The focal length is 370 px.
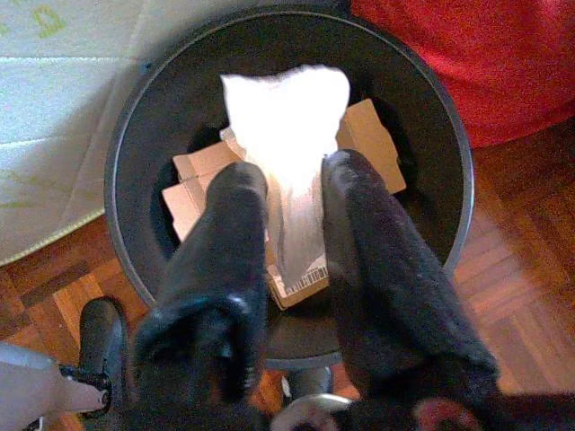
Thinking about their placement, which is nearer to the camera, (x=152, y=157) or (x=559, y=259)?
(x=152, y=157)

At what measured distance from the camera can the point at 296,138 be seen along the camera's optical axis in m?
0.102

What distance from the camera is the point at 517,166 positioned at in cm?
55.0

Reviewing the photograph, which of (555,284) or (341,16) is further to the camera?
(555,284)

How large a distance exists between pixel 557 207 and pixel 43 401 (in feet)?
2.337

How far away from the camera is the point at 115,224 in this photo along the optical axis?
0.910ft

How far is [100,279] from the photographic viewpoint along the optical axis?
1.821 ft

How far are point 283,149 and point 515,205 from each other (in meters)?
0.568

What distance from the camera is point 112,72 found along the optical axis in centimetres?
28.2

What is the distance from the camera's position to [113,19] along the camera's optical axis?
23.9cm

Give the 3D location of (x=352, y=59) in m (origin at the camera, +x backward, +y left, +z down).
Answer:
(-0.301, -0.058, -0.127)

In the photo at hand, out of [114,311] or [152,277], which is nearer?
[152,277]

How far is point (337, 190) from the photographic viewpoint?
0.082 meters

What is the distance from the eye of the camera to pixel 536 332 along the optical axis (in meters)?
0.523

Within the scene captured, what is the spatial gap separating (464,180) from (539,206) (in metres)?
0.375

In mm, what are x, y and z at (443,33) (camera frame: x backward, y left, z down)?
(-258, -116, -128)

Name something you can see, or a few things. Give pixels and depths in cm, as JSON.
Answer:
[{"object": "tissue", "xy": [287, 109], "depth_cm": 10.5}, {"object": "cardboard", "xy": [367, 136], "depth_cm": 33.4}]

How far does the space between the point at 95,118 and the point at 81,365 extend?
40.4cm
